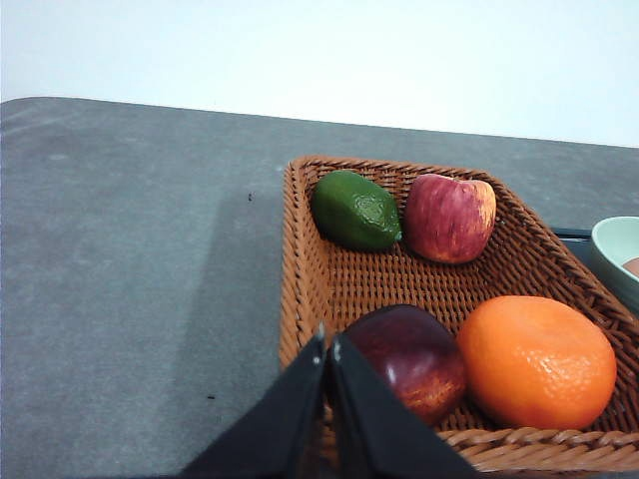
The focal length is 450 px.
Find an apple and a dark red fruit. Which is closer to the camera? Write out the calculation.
Apple: at (448, 216), depth: about 33.8 cm
Dark red fruit: at (410, 359), depth: about 20.2 cm
Comparison: 20.2 < 33.8
Closer: dark red fruit
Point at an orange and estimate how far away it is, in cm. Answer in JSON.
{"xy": [537, 361], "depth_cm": 21.3}
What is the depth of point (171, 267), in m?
0.350
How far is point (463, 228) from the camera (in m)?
0.339
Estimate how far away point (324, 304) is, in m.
0.296
